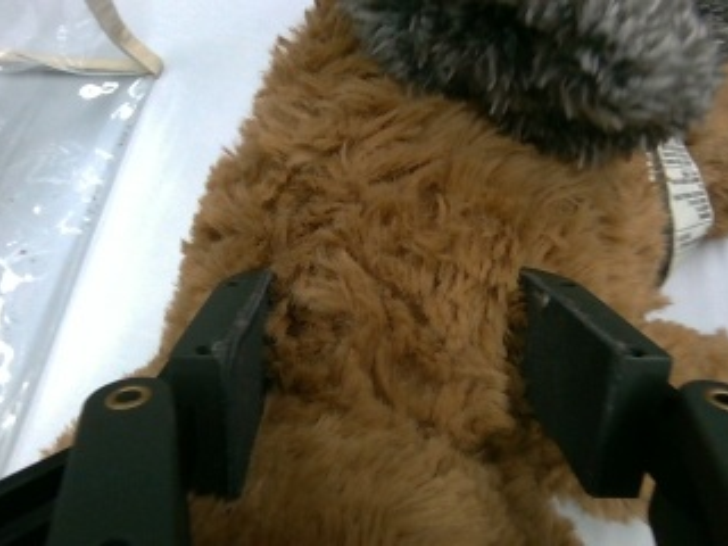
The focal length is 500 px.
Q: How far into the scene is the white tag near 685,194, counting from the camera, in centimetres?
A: 16.2
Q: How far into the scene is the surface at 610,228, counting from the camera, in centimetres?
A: 12.5
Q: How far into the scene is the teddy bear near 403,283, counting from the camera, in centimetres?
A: 10.8
